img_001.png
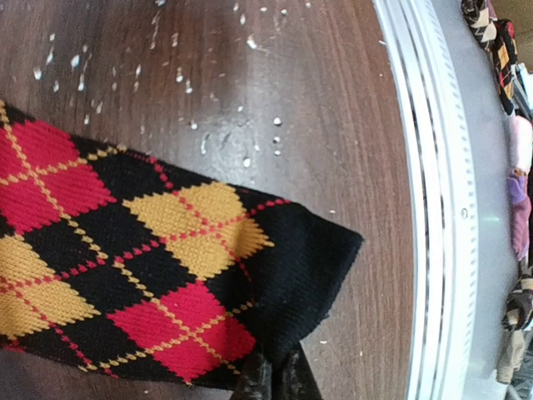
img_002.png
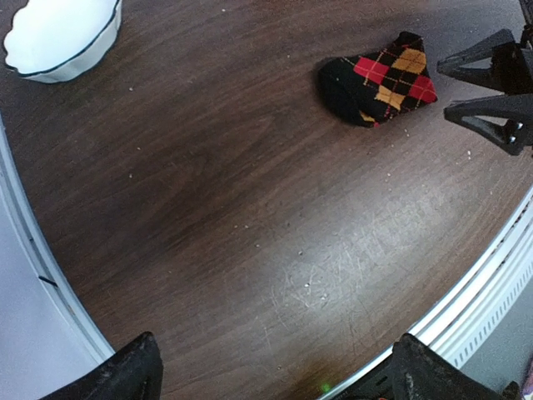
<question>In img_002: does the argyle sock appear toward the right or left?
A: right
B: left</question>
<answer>A</answer>
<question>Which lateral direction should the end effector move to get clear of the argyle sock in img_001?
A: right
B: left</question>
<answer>A</answer>
